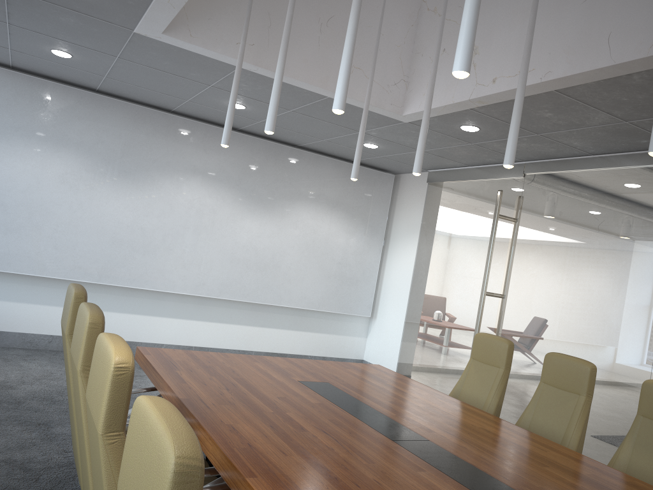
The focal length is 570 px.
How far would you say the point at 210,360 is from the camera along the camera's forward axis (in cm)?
434

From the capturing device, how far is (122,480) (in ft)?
4.60

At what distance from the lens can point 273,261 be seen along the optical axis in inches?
345

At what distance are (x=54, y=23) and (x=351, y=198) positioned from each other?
17.2 feet

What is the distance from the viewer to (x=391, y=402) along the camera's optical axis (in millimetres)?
3990

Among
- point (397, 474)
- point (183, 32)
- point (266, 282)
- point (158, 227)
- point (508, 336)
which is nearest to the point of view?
point (397, 474)

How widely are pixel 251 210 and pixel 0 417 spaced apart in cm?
451

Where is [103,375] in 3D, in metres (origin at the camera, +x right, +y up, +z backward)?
(-0.74, -0.43, -1.88)

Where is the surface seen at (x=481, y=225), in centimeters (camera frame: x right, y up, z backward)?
(215, 27, -788)

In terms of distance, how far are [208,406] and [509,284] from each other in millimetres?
5101

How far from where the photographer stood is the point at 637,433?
374 centimetres

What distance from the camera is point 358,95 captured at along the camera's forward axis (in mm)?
5849

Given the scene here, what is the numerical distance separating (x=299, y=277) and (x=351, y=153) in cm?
211

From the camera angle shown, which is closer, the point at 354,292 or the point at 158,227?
the point at 158,227

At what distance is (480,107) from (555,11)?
44.8 inches

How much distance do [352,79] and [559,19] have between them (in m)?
2.08

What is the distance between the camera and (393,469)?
2650 millimetres

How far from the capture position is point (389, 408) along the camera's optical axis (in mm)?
3815

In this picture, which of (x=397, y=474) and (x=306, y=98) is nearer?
(x=397, y=474)

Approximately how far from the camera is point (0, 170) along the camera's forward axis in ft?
22.8

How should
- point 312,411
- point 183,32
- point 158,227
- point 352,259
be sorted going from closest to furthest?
1. point 312,411
2. point 183,32
3. point 158,227
4. point 352,259

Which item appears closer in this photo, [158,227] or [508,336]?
[508,336]

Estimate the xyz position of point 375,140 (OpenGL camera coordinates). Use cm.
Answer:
(66, 140, -761)
